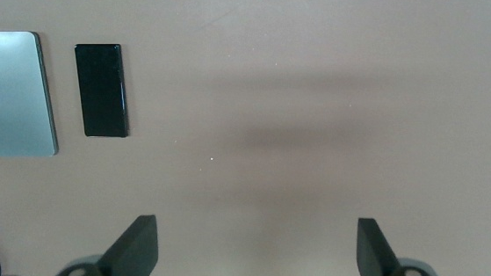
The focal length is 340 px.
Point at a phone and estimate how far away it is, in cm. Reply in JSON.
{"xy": [98, 61], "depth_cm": 55.1}
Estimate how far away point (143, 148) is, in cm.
59.0
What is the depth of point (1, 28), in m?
0.543
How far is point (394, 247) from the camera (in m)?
0.636
